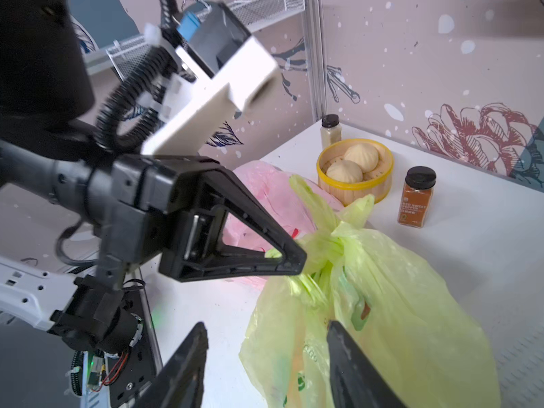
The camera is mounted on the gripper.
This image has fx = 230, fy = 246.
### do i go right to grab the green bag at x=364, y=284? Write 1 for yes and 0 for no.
1

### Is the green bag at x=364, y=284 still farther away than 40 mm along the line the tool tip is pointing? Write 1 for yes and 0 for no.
1

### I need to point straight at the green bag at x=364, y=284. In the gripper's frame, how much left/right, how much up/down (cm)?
right 6.8 cm, then down 3.2 cm

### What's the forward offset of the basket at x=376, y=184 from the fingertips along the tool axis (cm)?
roughly 36.9 cm

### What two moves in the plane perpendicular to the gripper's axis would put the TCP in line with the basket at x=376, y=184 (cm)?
right 22.1 cm, then down 9.1 cm

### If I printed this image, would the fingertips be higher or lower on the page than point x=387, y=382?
higher

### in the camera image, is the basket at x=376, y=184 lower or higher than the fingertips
higher

